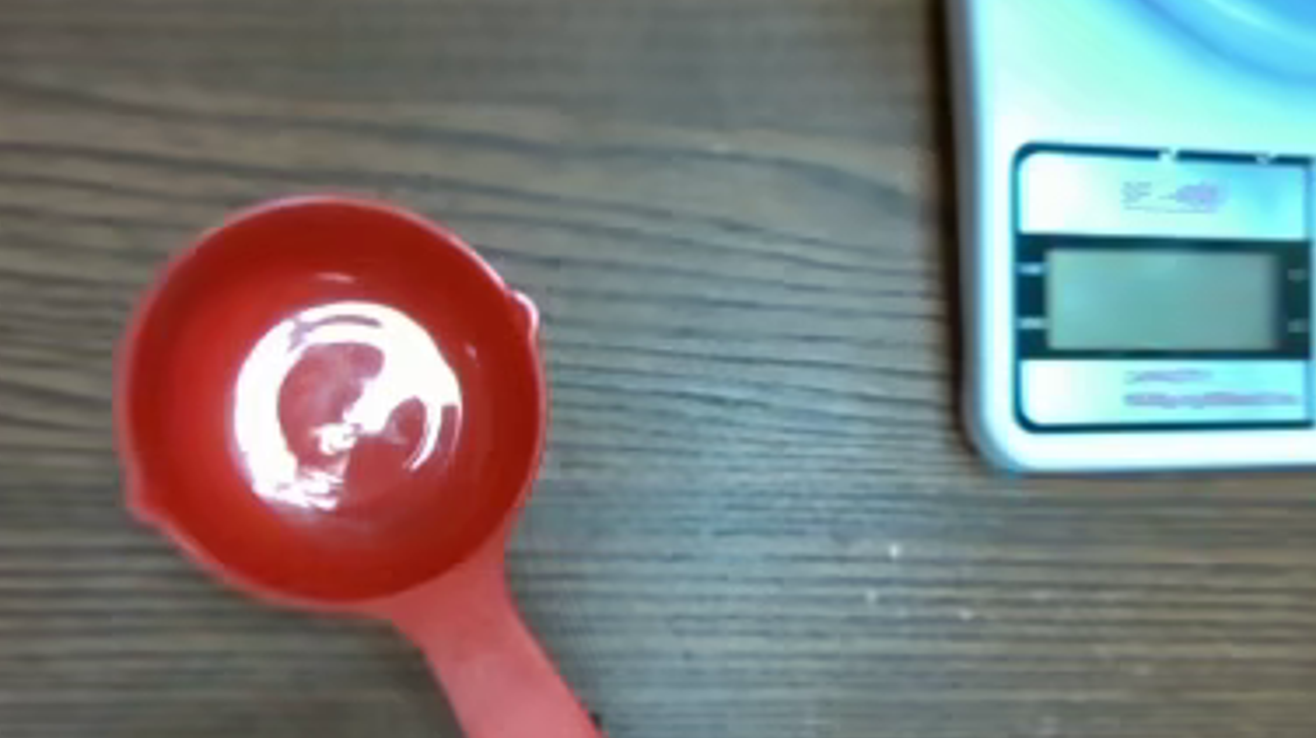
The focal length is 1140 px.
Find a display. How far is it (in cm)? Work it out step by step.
Location: (1139, 299)
Edges: (1163, 250), (1163, 351)
Apparent size = 351 - 250 = 101 px
Actual size ≈ 2.0 cm
Depth = focal length × actual size / apparent size = 1140 × 2.0 / 101 = 22.6 cm
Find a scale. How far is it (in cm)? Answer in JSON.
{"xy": [1293, 155], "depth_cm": 23.1}
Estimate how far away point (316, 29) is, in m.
0.211
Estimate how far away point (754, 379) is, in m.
0.225
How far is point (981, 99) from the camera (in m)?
0.217
